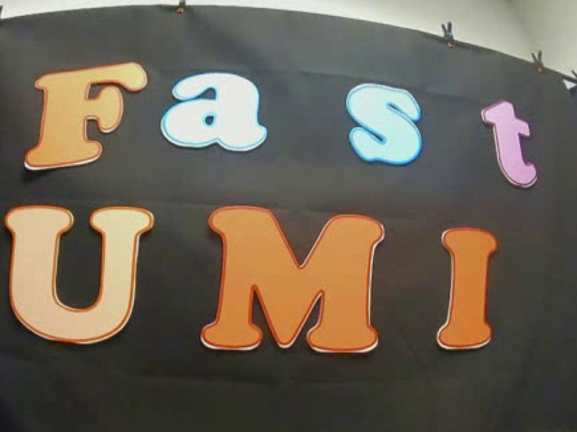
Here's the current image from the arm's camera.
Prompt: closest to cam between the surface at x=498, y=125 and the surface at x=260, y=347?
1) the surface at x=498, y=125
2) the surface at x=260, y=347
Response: 2) the surface at x=260, y=347

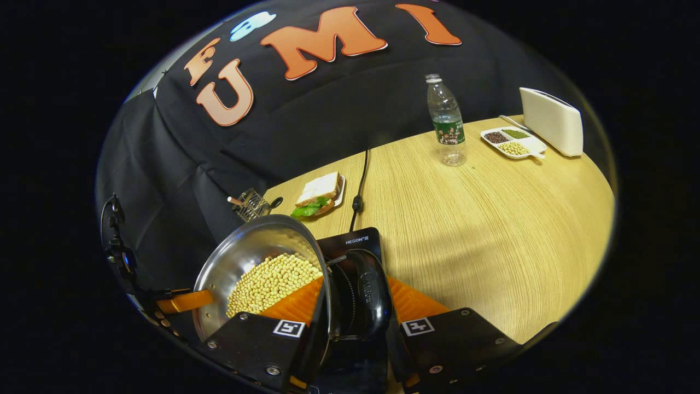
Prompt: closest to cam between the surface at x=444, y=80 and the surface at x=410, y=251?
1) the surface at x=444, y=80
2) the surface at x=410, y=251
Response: 2) the surface at x=410, y=251

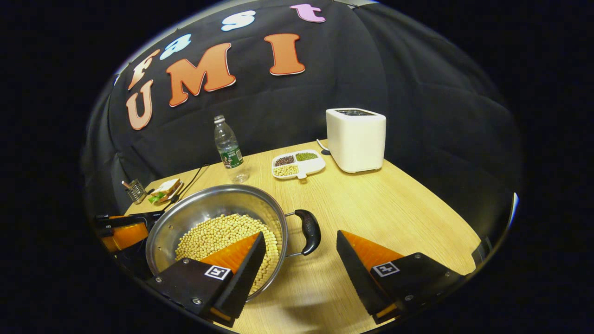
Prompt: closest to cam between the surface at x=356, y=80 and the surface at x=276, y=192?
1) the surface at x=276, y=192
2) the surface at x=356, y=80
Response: 1) the surface at x=276, y=192

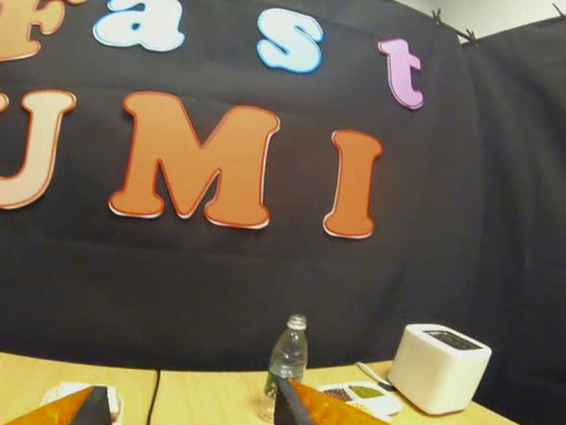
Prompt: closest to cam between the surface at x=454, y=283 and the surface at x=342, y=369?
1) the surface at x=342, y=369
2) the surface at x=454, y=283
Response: 1) the surface at x=342, y=369

